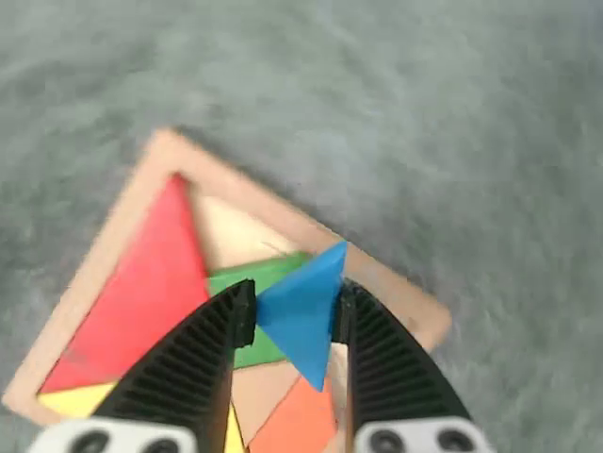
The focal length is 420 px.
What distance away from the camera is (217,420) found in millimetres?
84

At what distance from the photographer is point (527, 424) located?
185 millimetres

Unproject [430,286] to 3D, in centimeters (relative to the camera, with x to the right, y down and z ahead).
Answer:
(4.7, 2.3, 16.8)

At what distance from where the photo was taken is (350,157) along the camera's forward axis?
155 mm

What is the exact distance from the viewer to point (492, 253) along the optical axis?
0.167 meters

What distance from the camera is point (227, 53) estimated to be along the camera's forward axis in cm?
14.6

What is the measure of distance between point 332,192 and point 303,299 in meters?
0.049

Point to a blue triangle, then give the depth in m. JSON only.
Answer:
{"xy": [301, 312], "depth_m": 0.125}

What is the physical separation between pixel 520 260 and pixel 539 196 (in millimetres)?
26

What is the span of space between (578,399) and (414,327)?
0.286 feet

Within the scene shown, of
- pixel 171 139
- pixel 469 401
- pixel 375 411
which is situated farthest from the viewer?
pixel 469 401

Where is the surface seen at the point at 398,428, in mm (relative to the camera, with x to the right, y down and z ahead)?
(15, 36, 75)

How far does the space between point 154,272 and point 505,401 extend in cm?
15.3

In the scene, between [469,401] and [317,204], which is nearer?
[317,204]

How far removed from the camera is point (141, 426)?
7.5cm

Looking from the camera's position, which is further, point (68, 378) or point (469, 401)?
point (469, 401)

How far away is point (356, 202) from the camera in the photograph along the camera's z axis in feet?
0.522

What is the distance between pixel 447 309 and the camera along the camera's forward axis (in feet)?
0.557
